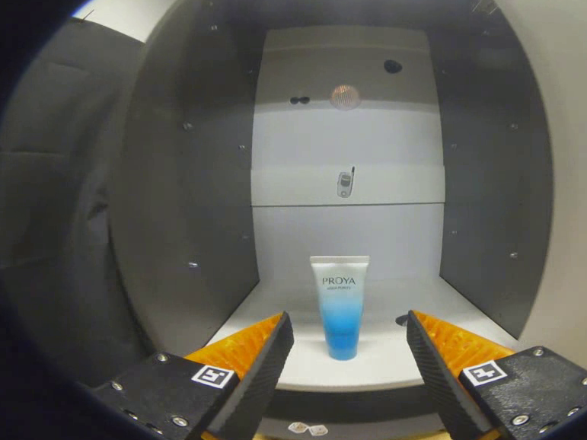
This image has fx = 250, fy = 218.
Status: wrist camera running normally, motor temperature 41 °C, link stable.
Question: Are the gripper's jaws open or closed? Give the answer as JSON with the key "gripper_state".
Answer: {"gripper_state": "open"}

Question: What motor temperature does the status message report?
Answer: The motor temperature is reported as 41 °C.

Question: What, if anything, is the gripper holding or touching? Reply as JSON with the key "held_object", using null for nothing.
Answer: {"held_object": null}

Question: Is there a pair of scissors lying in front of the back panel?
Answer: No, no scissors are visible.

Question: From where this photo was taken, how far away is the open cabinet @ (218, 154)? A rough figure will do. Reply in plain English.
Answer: Its depth is about 12 in.

